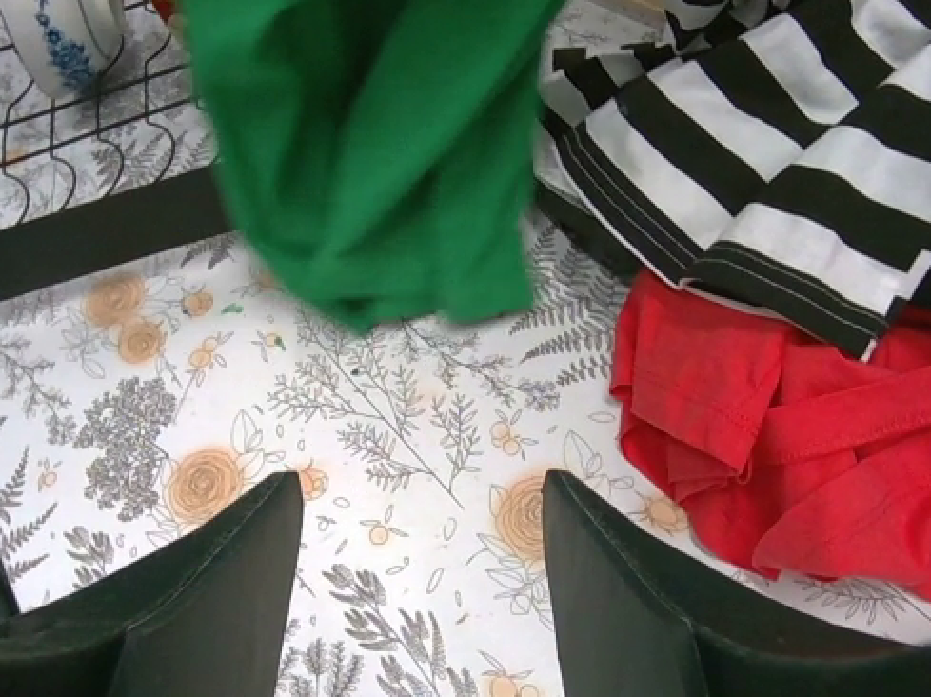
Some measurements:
What's the distance from the claw tips to the green fabric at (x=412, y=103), in centimeters?
Answer:
23.3
Does the red cloth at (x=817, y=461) sit on the left-hand side of the gripper in this picture?
Answer:
no
How far must I push the gripper forward so the fingertips line up with the red cloth, in centimeters?
Answer:
8.1
